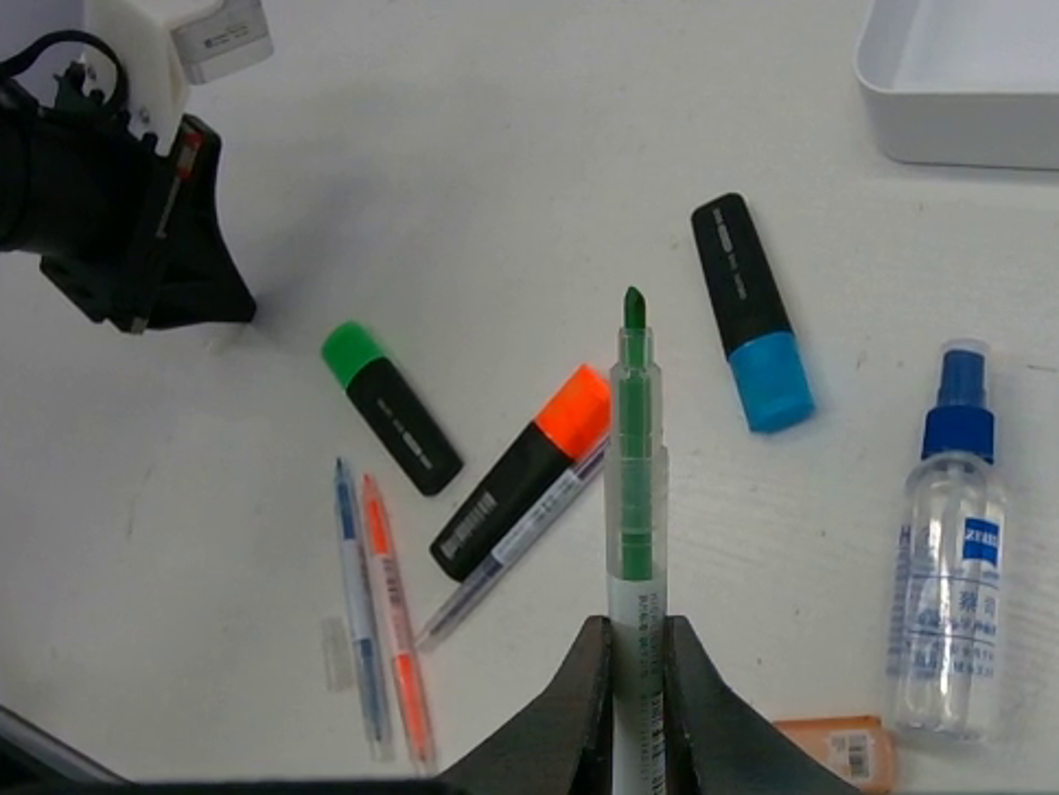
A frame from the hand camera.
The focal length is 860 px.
the small spray bottle at column 946, row 616 width across: 3.0 centimetres
the small spray bottle at column 946, row 616 longest dimension: 12.9 centimetres
measured distance the green pen at column 635, row 480 to the orange cap at column 576, row 419: 22.3 centimetres
